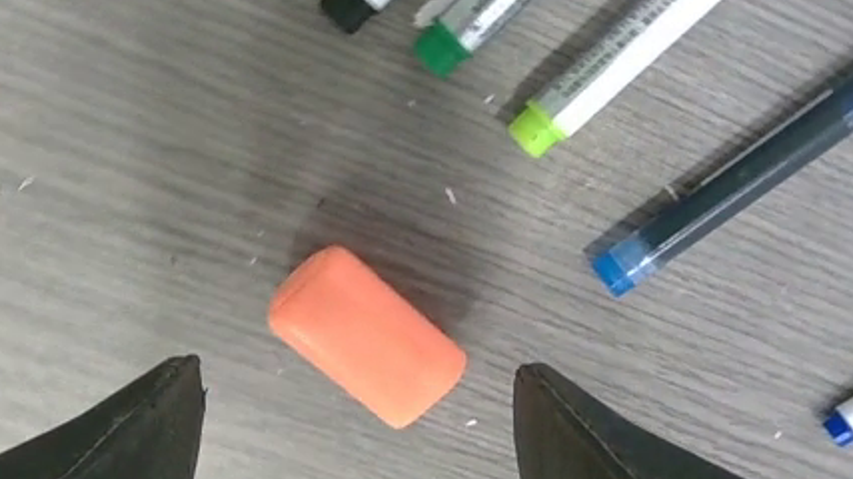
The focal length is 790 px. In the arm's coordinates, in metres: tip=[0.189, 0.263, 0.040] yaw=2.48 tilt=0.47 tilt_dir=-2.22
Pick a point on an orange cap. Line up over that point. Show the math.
Orange cap: pixel (340, 314)
Spot straight below the gripper: (357, 337)
Error right in the image: about -0.004 m
Error up in the image: about 0.005 m
Image right, in the arm's axes = (cos(yaw), sin(yaw)) = (cos(2.48), sin(2.48)) = (-0.789, 0.614)
Image up, in the arm's axes = (-sin(yaw), cos(yaw)) = (-0.614, -0.789)
Move = error right * image right + error up * image up = -0.004 * (-0.789, 0.614) + 0.005 * (-0.614, -0.789) = (0.000, -0.006) m
Goal = tip + move = (0.189, 0.263) + (0.000, -0.006) = (0.189, 0.257) m
Distance to move = sqrt(0.000^2 + (-0.006)^2) = 0.006 m
Lined up before the move (within 0.02 m)? 0.006 < 0.02, so yes
